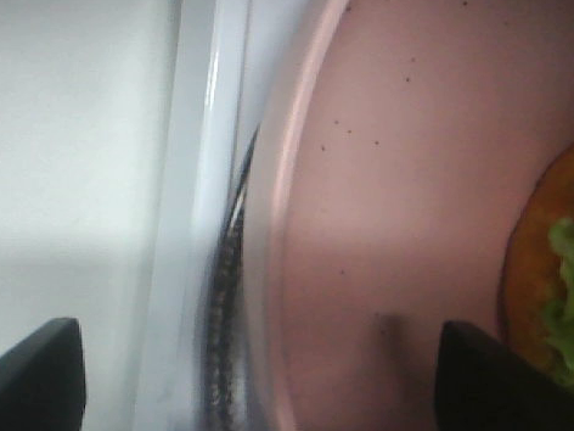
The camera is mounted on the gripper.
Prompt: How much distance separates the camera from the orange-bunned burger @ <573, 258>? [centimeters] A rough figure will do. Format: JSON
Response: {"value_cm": 16}

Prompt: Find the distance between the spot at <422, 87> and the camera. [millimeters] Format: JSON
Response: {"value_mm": 158}

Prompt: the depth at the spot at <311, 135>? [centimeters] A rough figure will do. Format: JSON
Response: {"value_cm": 14}

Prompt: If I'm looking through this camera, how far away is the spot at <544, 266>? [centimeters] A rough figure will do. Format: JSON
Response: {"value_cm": 17}

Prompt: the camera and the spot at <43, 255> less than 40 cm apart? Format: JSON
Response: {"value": true}

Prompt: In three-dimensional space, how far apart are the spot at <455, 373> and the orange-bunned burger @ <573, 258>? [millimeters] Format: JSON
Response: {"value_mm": 65}

